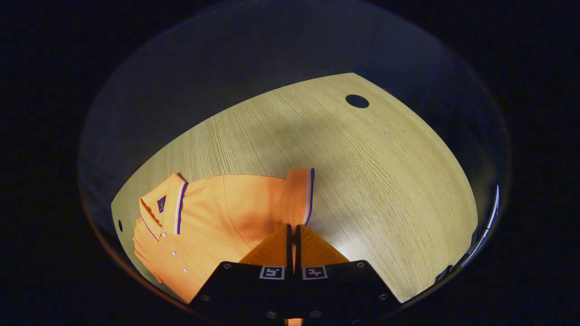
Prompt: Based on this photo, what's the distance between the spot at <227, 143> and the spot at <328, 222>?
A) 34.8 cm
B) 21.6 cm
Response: B

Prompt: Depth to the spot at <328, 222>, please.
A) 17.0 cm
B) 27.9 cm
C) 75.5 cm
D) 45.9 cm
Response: A

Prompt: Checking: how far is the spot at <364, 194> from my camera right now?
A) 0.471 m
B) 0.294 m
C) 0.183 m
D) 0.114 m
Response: C

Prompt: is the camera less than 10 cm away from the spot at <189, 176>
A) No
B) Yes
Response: A

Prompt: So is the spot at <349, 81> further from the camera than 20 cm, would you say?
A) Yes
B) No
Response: A

